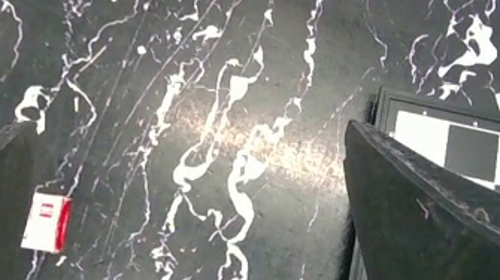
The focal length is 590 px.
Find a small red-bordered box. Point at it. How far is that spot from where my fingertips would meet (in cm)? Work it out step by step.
Where the fingertips would meet: pixel (188, 137), depth ≈ 14.9 cm
Small red-bordered box: pixel (47, 228), depth ≈ 41.4 cm
Ahead = object depth − fingertip depth = 41.4 − 14.9 = 26.5 cm
Right of the fingertips ≈ -10.3 cm
Down from the fingertips ≈ 10.0 cm
Total distance = √(ahead² + right² + down²) = √(26.5² + (-10.3)² + 10.0²) = 30.1 cm
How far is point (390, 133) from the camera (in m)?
0.414
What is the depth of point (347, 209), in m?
0.421
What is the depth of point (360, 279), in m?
0.390
